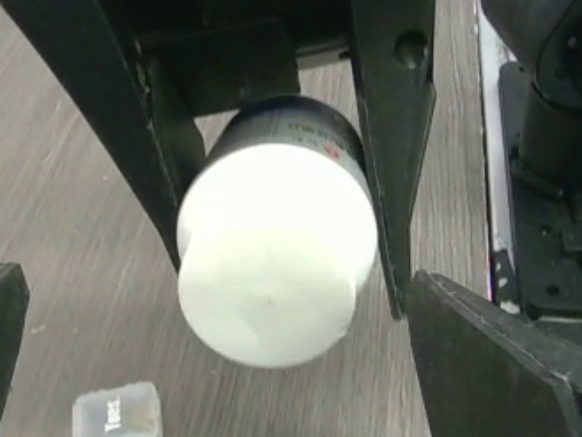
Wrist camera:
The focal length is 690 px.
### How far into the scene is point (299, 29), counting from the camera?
20.7 centimeters

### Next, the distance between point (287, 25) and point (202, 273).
8.6 centimeters

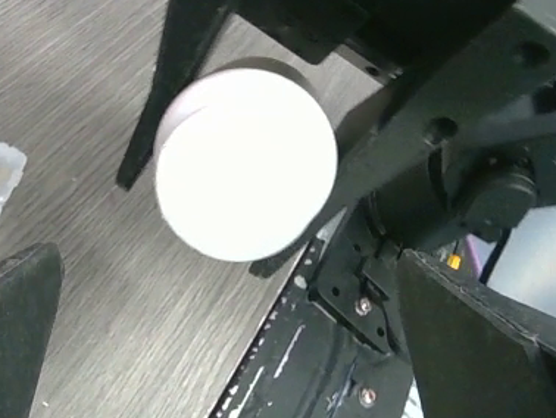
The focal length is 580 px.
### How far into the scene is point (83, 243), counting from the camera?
29.3 centimeters

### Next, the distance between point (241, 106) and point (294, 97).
2.2 centimeters

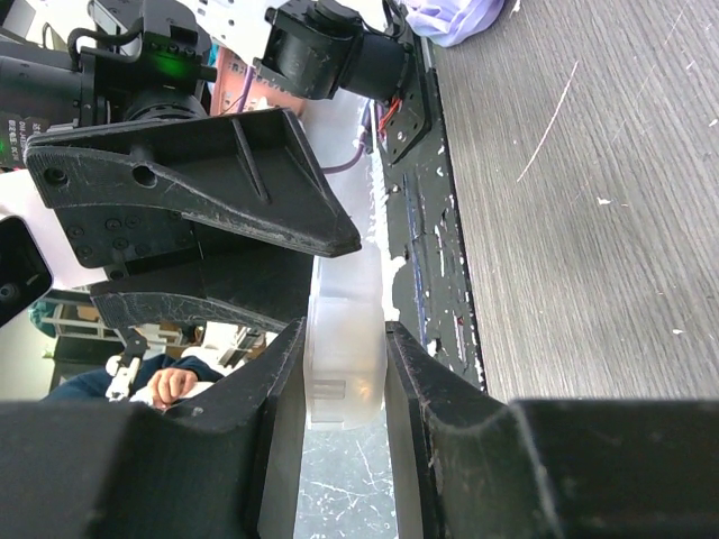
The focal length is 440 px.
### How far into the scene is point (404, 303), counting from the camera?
40.8 centimeters

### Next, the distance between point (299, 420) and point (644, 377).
17.5 centimeters

